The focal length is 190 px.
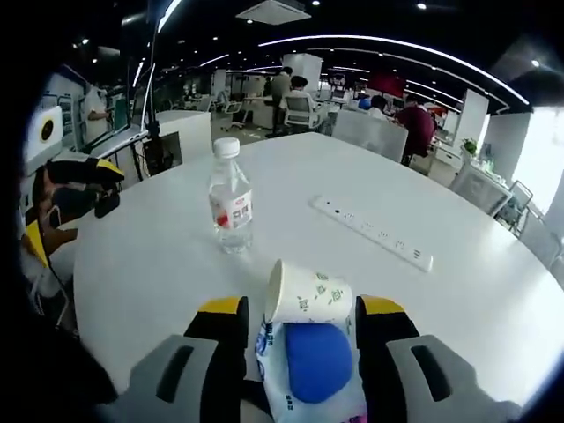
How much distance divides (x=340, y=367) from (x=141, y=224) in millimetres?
455

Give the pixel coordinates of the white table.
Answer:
[493,291]

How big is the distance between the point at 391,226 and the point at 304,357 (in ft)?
1.134

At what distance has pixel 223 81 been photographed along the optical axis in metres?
4.268

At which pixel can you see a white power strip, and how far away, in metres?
[374,233], 0.374 metres

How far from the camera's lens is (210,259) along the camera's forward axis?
0.914 ft

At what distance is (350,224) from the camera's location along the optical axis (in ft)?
1.272

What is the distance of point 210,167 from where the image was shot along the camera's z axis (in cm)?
53.6

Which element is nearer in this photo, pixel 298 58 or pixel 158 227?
pixel 158 227

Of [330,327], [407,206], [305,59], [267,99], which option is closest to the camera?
[330,327]

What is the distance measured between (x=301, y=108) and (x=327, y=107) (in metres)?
0.813

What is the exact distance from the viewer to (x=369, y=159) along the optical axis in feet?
2.505

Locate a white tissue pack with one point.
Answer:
(307,388)

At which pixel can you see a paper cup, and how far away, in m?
(307, 295), 0.171 m

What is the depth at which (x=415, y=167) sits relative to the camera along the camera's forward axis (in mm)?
2381

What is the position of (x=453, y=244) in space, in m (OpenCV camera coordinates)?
(0.423, 0.081, 0.366)

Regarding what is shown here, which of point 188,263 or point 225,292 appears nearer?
point 225,292

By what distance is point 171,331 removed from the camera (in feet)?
0.556

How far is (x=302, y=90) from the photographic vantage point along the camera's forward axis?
2.272 m

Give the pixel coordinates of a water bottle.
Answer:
(230, 208)

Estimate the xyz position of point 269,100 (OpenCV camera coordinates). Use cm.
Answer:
(-50.1, -208.9, 290.3)

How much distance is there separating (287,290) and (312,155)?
1.999ft
